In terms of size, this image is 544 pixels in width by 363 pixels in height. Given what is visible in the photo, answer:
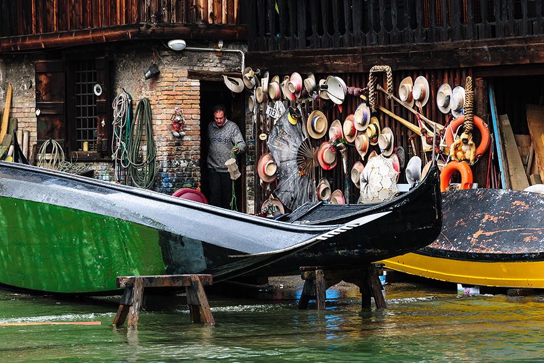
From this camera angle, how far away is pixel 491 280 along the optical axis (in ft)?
38.3

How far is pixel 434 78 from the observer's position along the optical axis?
14.9m

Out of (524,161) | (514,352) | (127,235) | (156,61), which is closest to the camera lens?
(514,352)

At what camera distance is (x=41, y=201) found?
35.6ft

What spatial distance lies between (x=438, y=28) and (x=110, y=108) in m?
6.18

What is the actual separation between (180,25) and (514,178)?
6.26 m

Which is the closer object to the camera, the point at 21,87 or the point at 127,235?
the point at 127,235

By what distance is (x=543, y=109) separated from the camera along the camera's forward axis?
1516cm

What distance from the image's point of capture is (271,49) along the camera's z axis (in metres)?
17.2

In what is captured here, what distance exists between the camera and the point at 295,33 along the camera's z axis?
17.1 metres

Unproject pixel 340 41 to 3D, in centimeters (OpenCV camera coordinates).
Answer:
(109, -220, 1633)

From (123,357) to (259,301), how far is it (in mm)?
4241

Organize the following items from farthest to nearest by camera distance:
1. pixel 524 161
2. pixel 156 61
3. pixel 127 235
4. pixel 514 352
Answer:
1. pixel 156 61
2. pixel 524 161
3. pixel 127 235
4. pixel 514 352

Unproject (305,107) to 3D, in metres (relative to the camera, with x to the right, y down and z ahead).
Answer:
(0.54, -1.19, 16.73)

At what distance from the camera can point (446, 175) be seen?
1427cm

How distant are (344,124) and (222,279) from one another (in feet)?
20.6

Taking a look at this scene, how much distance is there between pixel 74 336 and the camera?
8.74 meters

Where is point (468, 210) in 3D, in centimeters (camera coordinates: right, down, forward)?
(239, 36, 1260)

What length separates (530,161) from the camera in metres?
14.6

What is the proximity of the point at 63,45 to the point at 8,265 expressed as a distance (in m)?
7.83

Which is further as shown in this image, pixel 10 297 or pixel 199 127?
pixel 199 127

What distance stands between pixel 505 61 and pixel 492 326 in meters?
5.78

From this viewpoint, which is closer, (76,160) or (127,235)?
(127,235)
